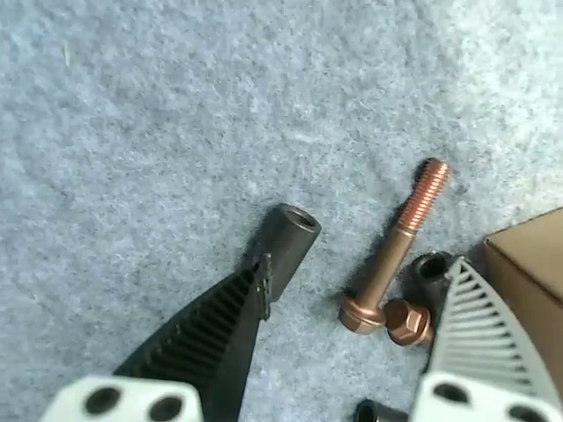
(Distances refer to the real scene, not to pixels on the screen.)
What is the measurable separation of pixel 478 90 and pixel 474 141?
0.018 metres

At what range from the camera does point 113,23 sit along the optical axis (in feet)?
0.393

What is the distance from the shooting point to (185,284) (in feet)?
0.514

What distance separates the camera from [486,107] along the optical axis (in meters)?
0.146

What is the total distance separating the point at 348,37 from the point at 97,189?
9.9 centimetres

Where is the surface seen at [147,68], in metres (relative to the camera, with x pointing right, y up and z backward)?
(-0.042, 0.045, -0.125)

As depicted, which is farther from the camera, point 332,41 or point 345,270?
point 345,270

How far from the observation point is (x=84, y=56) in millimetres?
122

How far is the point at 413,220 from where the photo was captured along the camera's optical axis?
0.154 metres

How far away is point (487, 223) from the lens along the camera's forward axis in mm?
165

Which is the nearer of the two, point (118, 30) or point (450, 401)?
point (450, 401)

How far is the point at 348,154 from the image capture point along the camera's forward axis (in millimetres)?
145

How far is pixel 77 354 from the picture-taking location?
0.162 metres

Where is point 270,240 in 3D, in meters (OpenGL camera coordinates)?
(-0.004, -0.011, -0.149)

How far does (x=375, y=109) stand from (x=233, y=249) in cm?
7.4

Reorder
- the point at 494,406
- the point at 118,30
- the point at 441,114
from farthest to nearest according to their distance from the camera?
the point at 441,114 → the point at 118,30 → the point at 494,406

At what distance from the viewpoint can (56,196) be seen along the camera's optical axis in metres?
0.137

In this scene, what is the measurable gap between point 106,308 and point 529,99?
17.9cm

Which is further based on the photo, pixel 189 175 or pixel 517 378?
pixel 189 175

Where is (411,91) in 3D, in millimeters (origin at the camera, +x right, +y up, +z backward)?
(46, 42, -140)

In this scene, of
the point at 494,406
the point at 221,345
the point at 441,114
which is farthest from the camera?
the point at 441,114

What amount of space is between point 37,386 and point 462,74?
206 millimetres
